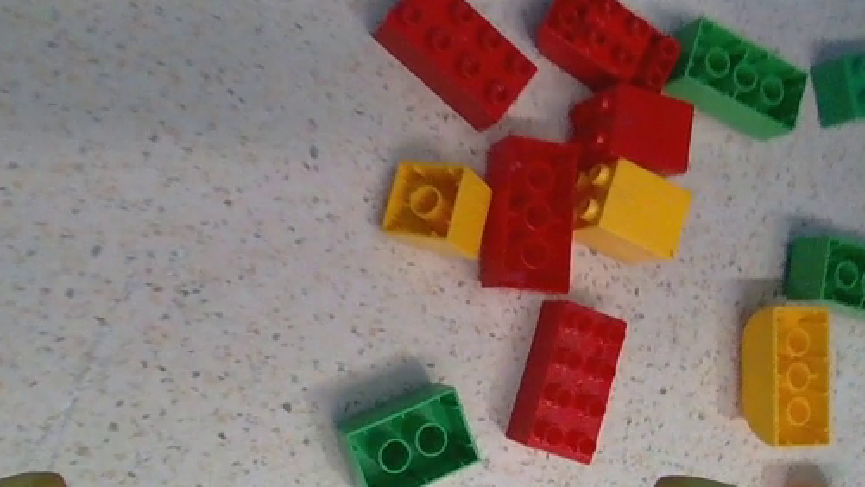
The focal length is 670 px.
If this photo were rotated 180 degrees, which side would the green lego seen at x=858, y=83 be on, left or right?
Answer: left
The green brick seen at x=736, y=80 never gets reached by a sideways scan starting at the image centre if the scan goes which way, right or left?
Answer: left
